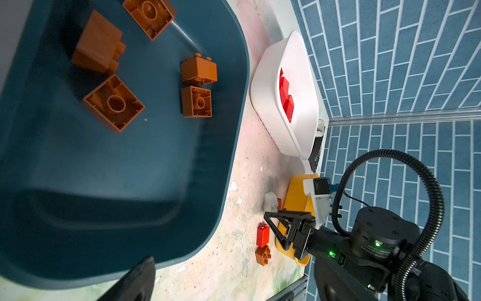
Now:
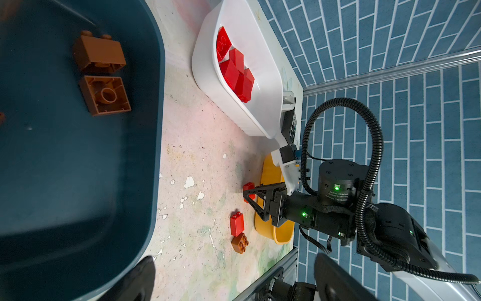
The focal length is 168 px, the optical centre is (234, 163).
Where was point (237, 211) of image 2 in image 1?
[264, 223]
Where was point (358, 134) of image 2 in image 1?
[381, 170]
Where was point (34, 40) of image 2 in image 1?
[162, 56]
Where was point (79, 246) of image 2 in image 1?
[155, 222]
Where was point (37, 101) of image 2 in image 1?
[154, 100]
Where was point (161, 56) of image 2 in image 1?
[246, 79]
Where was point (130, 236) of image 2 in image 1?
[198, 221]
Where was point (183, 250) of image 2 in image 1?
[219, 248]
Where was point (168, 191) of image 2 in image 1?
hidden
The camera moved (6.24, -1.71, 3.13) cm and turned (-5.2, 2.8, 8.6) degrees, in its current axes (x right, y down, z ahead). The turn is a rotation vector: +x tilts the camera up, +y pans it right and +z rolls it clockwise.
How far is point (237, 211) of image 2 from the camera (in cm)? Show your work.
Same point in image 1: (264, 223)
Lens distortion: small, but non-square pixels can throw off triangulation
Depth ≈ 39.8 cm
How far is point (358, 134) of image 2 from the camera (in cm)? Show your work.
Same point in image 1: (381, 170)
Lens distortion: small
With the camera's turn undone = (381, 170) rotated by (5.2, -2.8, -8.6) degrees = (366, 134)
Shift in x = 366 − 358 = 8 px, too small to triangulate
Depth ≈ 73.6 cm
